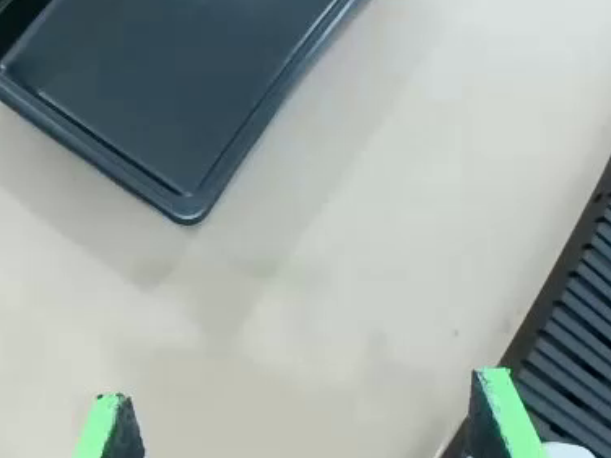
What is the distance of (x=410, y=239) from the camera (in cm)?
26.2

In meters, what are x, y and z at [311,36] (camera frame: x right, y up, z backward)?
(0.002, 0.083, -0.244)

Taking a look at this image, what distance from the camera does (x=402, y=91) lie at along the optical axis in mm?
272

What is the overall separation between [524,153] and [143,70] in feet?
0.61

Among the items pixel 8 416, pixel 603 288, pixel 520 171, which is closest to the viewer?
pixel 8 416

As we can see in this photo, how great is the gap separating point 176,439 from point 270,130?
14.1cm

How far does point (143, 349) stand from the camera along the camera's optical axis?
238 millimetres

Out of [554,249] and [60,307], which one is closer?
[60,307]

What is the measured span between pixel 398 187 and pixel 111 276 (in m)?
0.13

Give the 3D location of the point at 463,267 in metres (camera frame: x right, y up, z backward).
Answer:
(0.073, -0.017, -0.264)

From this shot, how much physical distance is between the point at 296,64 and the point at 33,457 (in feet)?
0.67

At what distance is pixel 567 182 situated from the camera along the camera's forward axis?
0.28 meters

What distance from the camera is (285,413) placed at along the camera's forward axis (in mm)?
243

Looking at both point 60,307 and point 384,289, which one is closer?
point 60,307

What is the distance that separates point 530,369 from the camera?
0.24 metres

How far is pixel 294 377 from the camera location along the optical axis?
0.24 m

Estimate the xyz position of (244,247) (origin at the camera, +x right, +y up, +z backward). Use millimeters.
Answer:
(-26, -8, -251)

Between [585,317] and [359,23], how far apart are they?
177 mm

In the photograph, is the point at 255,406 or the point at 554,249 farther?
the point at 554,249

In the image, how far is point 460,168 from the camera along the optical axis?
0.27 metres

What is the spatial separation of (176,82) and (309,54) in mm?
62

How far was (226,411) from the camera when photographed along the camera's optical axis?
23.9 centimetres

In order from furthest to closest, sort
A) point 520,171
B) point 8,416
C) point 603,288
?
point 520,171
point 603,288
point 8,416
